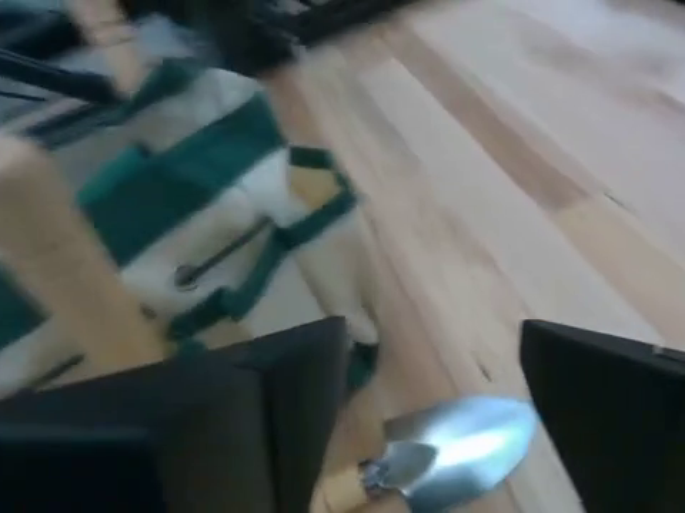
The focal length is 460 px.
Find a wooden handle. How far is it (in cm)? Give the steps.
Location: (50, 242)
Edges: (17, 284), (87, 224)
Size in the image = √((87 - 17)² + (284 - 224)²) = 92 px
True size ≈ 2.2 cm
Distance = focal length × true size / size in the image = 460 × 2.2 / 92 = 11.0 cm
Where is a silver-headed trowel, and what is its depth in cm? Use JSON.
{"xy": [461, 442], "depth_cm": 20.5}
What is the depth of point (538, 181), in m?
0.305
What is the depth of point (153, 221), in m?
0.132
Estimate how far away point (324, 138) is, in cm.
40.5
